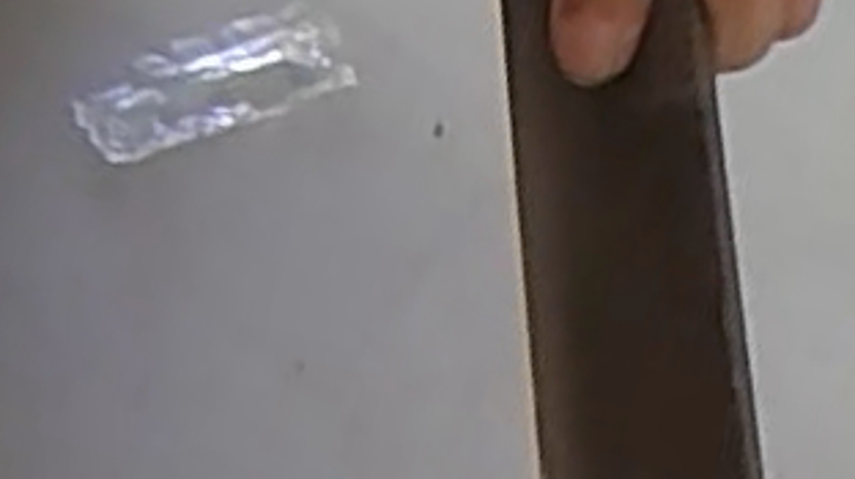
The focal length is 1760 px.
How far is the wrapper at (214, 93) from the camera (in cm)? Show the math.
Edges: (76, 125), (340, 38)
Actual span ~ 10.7 cm
Span in pixels = sqrt((340 - 76)**2 + (125 - 38)**2) = 278 px
Depth = focal length * actual span / span in pixels = 1760 * 10.7 / 278 = 67.7 cm
